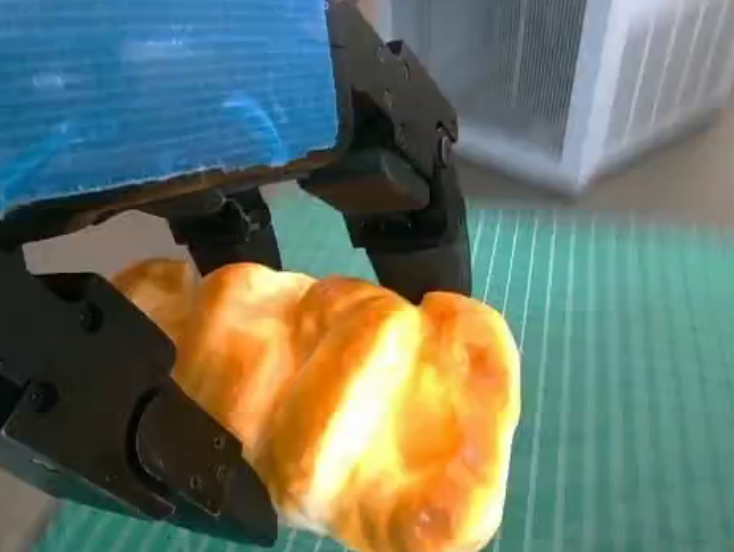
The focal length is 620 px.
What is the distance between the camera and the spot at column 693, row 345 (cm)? 27.5 cm
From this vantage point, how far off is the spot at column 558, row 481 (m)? 0.229 m
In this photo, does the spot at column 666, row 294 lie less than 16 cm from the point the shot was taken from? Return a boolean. false
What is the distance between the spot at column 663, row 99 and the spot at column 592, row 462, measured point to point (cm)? 151.0 cm
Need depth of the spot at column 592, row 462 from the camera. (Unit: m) 0.234 m
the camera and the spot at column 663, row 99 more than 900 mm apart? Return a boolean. true
